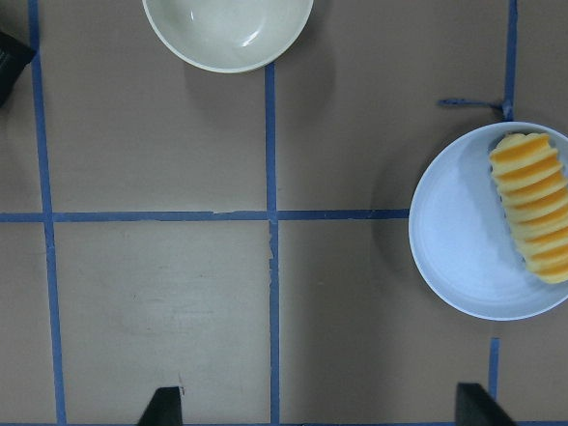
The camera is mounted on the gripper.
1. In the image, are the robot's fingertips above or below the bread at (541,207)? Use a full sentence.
The robot's fingertips appear below the bread at (541,207) in the image.
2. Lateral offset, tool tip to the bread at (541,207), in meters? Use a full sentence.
To line the gripper up with the bread at (541,207), it needs to move 0.235 metres to the right.
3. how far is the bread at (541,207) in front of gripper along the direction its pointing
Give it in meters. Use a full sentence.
Counting only the direction the gripper points, the bread at (541,207) is ahead of the jaw tips by 0.270 metres.
